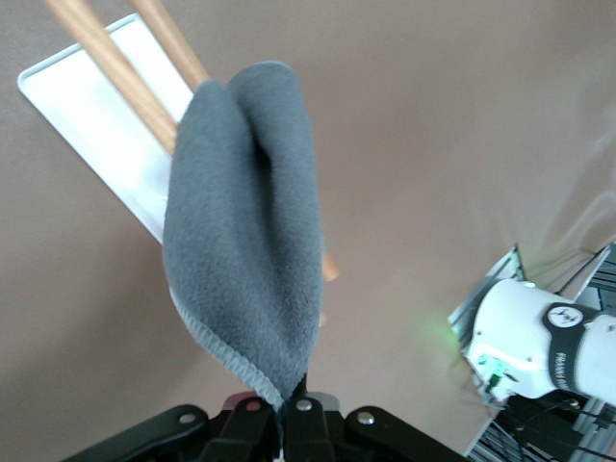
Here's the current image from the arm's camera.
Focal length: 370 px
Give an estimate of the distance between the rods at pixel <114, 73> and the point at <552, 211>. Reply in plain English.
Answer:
Around 29.2 in.
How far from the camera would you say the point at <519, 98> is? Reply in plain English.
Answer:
Its depth is about 22.7 in.
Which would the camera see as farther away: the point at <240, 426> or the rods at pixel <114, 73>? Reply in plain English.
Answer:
I'd go with the rods at pixel <114, 73>.
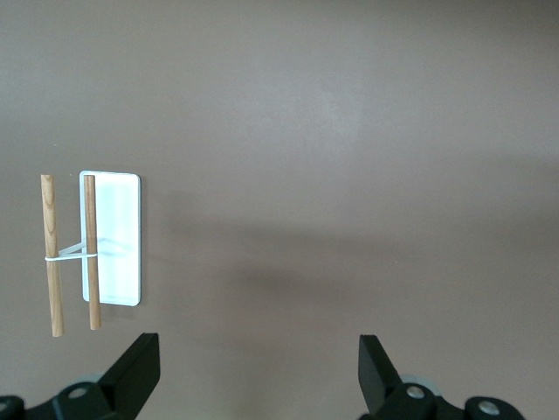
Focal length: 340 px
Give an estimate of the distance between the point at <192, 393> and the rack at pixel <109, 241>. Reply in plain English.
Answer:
Around 12.9 in.
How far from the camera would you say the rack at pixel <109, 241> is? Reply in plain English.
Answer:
Its depth is about 23.9 in.
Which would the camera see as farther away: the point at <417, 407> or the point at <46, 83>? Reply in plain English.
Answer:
I'd go with the point at <46, 83>.
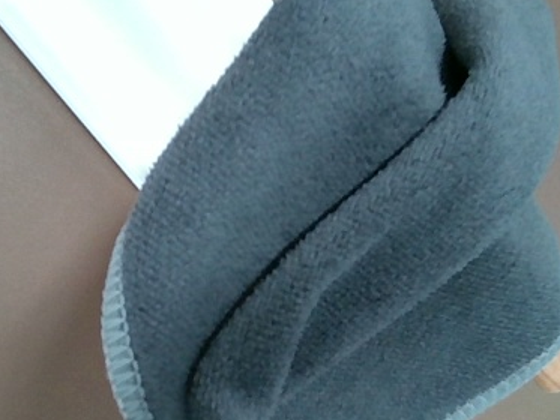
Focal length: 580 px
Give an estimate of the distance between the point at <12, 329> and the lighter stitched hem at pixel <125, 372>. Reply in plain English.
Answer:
Around 5.1 in.
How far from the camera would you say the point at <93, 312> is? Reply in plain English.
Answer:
Its depth is about 9.3 in.
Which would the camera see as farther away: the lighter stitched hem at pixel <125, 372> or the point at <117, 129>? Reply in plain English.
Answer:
I'd go with the point at <117, 129>.
